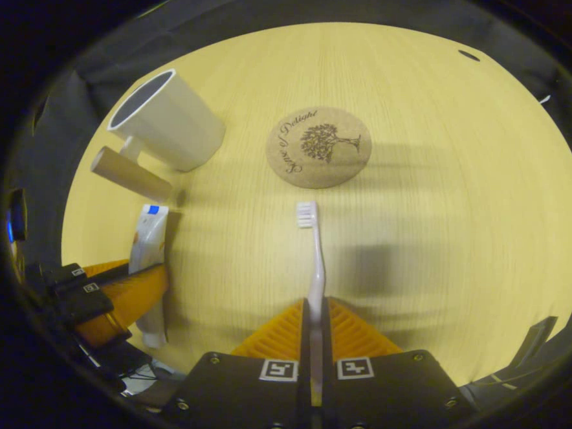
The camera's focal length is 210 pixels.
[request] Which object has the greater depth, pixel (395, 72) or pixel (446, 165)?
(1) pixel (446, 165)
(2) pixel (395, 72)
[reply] 2
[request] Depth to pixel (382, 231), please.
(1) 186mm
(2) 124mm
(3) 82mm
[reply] 2
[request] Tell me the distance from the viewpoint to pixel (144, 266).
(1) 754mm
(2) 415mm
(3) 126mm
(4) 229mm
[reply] 3
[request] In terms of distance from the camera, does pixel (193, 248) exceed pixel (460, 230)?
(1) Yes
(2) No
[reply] 1
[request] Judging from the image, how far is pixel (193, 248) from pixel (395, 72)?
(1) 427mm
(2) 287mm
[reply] 2
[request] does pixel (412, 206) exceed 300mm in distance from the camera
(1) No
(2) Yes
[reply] 1
